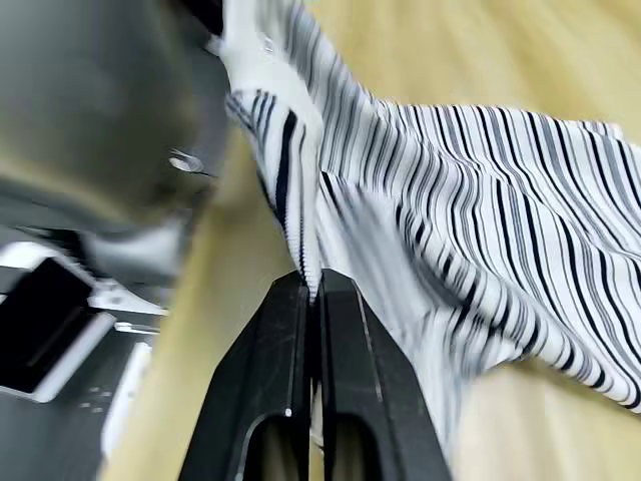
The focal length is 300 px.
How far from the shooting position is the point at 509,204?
0.22 metres

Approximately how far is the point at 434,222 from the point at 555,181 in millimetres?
103

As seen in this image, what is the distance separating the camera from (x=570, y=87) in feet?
1.02

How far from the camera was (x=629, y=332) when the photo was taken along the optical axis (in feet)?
0.55

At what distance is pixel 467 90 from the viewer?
0.32 meters

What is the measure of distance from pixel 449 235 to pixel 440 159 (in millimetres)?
66

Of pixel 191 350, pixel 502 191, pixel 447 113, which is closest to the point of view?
pixel 191 350

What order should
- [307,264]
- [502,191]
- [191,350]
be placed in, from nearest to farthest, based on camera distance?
[307,264] → [191,350] → [502,191]

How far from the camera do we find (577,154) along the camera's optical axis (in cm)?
23.7

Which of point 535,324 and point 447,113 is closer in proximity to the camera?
point 535,324

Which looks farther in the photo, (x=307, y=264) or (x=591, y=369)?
(x=591, y=369)

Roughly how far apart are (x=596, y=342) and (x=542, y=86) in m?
0.28

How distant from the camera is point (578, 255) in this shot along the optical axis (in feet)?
0.64

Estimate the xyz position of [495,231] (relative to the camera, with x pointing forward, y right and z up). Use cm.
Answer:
(21.1, 12.1, 1.8)

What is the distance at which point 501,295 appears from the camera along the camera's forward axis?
0.585ft

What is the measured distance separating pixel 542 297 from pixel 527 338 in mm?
33

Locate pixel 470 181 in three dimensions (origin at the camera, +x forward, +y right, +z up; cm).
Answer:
(23.2, 11.4, 5.8)

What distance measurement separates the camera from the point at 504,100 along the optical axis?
1.005 feet

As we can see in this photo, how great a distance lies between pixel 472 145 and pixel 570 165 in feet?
0.24

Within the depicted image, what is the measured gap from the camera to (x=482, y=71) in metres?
0.34

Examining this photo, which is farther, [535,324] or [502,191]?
[502,191]

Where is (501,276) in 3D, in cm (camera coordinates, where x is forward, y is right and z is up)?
(19.2, 11.4, -1.1)

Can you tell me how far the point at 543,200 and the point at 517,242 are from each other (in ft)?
0.15
